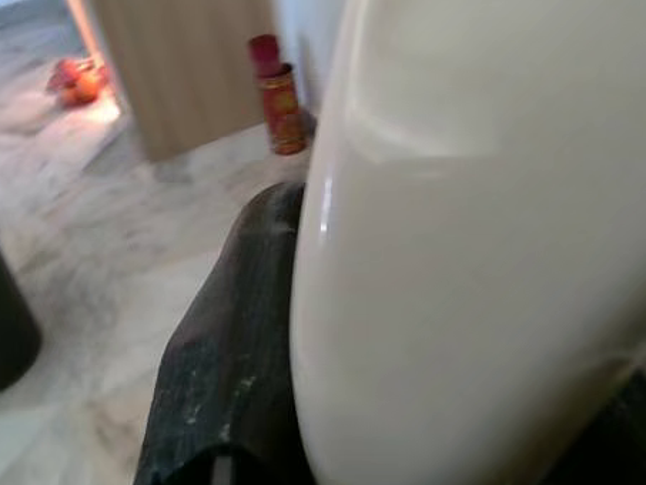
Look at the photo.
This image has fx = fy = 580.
Quick one: depth of the point at 519,437?

6.8 cm

Range to the point at 452,320?

6.5 cm

How far is the point at 499,351 from where the picture was taken?

6.4 cm

